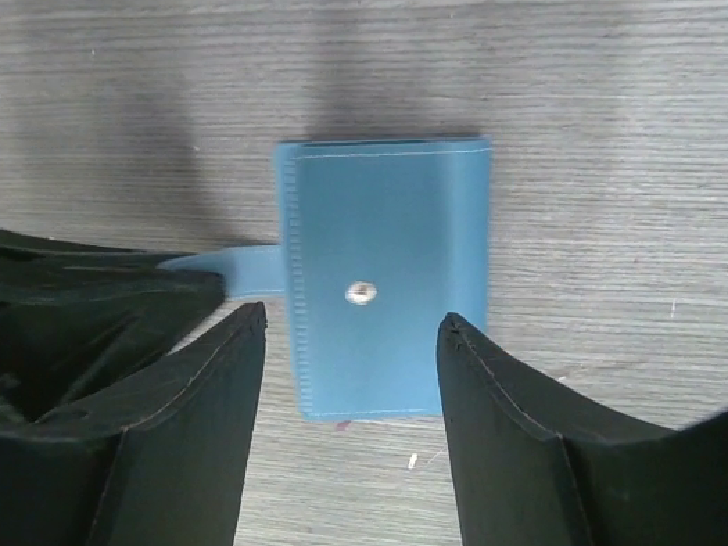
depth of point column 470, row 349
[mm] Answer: Its depth is about 111 mm.
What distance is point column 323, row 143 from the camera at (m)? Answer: It's about 0.192 m away.
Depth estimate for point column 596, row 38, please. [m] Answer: Depth: 0.180 m.
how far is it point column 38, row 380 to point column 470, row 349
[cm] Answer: My estimate is 12.2 cm.
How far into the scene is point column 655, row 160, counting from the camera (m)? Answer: Roughly 0.191 m.
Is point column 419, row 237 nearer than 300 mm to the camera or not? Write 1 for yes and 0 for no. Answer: 1
